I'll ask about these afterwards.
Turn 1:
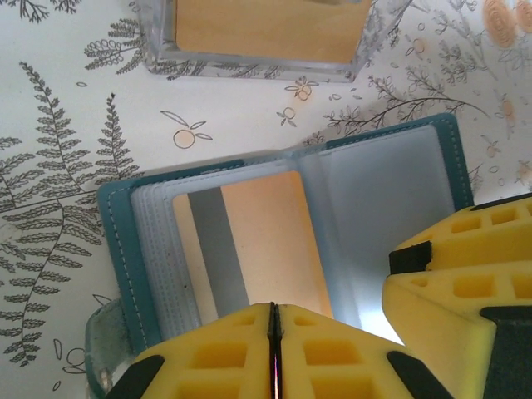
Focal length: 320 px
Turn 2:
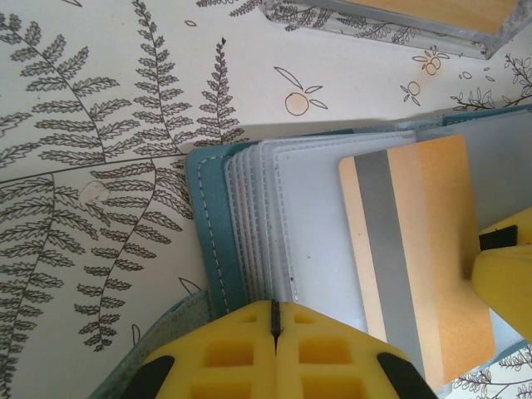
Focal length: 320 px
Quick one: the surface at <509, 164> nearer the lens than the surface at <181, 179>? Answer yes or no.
no
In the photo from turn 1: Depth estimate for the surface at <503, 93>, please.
0.234 meters
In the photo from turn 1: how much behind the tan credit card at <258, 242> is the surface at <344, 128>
0.041 meters
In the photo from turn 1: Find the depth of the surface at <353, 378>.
0.056 meters
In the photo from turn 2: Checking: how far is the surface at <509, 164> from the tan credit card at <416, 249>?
0.064 meters
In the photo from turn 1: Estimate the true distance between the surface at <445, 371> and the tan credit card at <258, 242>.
0.072 meters
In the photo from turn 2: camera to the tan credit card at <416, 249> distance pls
0.107 meters
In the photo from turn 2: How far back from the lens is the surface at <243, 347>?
0.069 meters
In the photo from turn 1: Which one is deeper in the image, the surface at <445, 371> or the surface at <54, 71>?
the surface at <54, 71>
